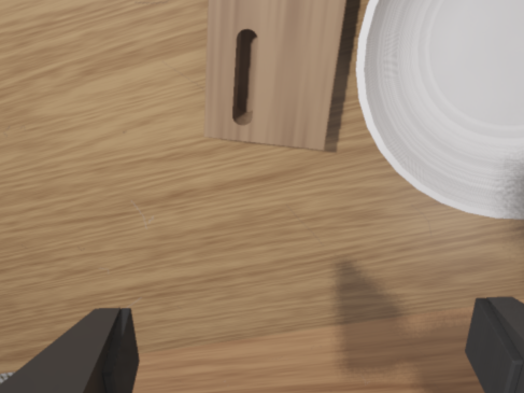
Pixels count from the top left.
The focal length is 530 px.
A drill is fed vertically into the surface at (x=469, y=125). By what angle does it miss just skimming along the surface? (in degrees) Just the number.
64
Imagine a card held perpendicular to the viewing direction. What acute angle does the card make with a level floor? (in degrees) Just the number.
32
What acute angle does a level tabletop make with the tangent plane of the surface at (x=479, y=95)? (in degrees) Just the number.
0
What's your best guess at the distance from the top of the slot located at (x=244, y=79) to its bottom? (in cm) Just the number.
1.7
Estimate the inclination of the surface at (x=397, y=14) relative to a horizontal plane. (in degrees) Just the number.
43
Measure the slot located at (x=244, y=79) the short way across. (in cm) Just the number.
0.9
